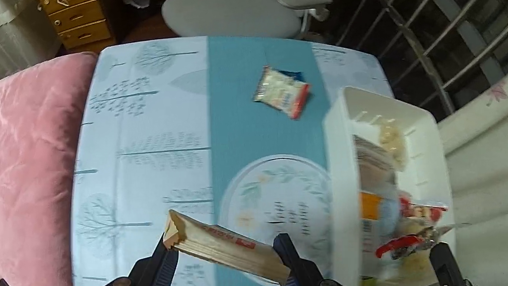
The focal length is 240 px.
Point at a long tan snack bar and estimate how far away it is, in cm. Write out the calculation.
Pixel: (224, 247)
Edge pixels: (165, 227), (287, 268)
Size in the image = √((287 − 165)² + (268 − 227)²) = 129 px
True size ≈ 5.4 cm
Depth = focal length × true size ÷ size in the image = 240 × 5.4 ÷ 129 = 10.0 cm
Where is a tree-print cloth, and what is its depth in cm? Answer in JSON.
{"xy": [142, 133], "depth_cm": 36.7}
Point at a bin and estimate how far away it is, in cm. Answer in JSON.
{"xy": [340, 164], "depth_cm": 32.1}
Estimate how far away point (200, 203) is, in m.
0.342
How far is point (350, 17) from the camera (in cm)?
69.9
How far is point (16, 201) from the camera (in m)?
0.436
